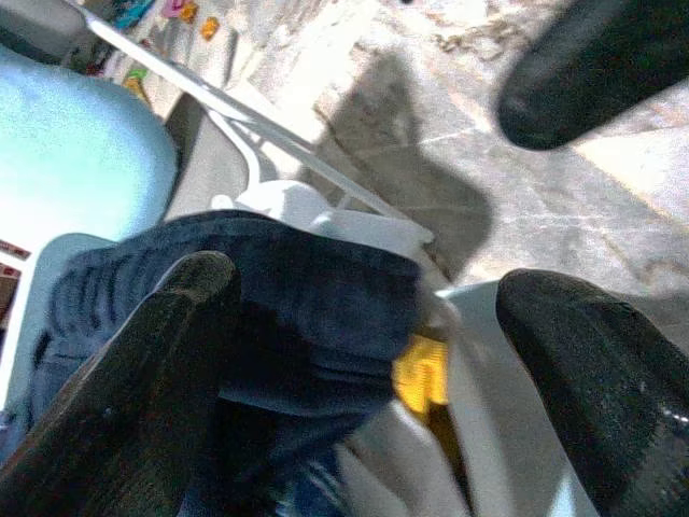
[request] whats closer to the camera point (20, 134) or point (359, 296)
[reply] Point (359, 296) is the nearer one.
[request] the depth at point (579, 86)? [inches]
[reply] Around 3.1 in.
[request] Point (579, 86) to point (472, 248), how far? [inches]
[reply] Just about 29.8 in.
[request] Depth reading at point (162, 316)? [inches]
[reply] Approximately 2.7 in.
